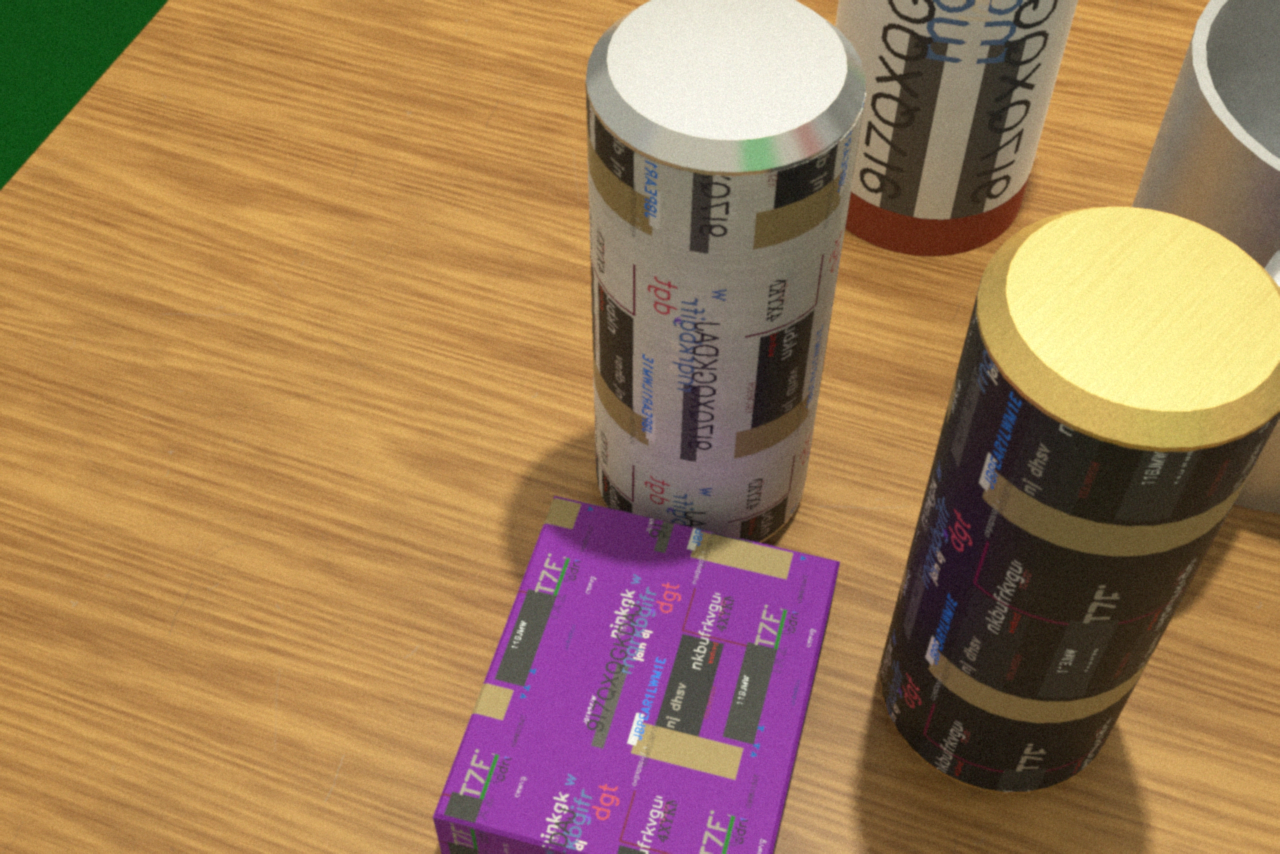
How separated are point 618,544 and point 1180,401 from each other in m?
0.146

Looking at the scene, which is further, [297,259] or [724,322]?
[297,259]

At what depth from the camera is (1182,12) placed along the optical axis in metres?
0.515

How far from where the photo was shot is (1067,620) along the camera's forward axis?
282mm

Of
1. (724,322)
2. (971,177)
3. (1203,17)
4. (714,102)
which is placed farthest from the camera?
(971,177)

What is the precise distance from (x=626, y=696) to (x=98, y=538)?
0.477ft

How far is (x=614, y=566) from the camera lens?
1.145 ft

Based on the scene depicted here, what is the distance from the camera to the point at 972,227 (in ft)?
1.440

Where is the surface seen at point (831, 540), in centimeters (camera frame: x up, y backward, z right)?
(-2.8, -38.6, 4.8)

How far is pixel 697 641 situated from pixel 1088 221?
12.7cm

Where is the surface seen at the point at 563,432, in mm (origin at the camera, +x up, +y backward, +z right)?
(-1, -406, -20)

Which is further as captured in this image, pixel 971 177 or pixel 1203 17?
pixel 971 177

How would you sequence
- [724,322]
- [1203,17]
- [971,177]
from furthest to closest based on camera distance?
1. [971,177]
2. [1203,17]
3. [724,322]

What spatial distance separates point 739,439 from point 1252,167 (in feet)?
0.401

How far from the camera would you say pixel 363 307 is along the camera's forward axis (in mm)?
432

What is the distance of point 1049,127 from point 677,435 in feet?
0.674

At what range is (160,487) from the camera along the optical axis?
0.394m

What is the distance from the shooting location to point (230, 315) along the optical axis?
430mm

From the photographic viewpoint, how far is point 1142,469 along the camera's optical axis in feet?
0.805

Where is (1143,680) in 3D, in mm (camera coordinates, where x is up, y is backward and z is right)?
(-59, -362, 117)

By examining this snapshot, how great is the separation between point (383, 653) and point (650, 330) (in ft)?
0.352

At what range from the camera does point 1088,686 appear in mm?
303
